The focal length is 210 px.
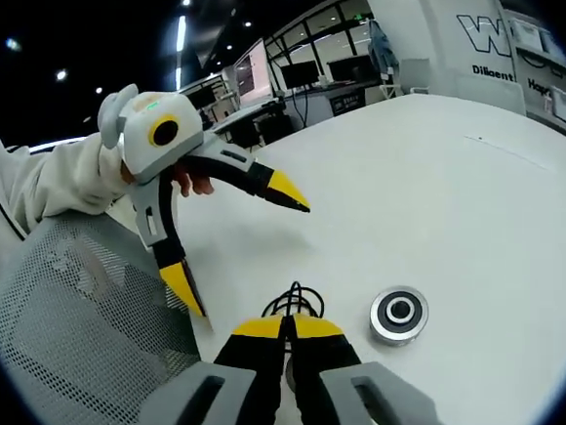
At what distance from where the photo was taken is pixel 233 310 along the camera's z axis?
0.174 meters

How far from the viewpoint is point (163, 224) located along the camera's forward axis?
15.3 cm

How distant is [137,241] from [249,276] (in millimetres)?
181

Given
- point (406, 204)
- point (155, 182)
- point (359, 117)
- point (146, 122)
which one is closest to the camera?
point (146, 122)

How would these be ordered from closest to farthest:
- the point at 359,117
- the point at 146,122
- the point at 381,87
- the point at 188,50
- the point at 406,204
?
the point at 146,122 → the point at 406,204 → the point at 359,117 → the point at 381,87 → the point at 188,50

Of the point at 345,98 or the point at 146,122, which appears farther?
the point at 345,98

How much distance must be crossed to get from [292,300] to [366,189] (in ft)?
0.576

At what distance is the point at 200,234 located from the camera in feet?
0.997

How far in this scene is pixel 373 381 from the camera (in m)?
0.042

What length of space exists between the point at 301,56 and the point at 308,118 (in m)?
2.397

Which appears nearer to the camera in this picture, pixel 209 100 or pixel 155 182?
pixel 155 182

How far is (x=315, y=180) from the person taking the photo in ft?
1.059

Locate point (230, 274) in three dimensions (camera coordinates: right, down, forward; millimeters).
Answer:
(-57, 67, 215)

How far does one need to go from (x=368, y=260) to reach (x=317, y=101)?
221.6 centimetres

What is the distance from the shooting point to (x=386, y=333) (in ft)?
0.326

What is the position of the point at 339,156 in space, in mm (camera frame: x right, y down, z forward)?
(105, -105, 370)

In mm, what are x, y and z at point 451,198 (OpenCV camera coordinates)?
(202, -18, 188)

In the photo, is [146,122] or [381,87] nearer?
[146,122]

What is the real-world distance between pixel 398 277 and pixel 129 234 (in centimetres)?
32.9

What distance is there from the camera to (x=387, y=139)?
1.237 ft

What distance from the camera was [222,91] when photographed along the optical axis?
3859 mm

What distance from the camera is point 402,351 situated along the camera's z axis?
0.098 metres

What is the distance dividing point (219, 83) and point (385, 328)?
508.4 cm
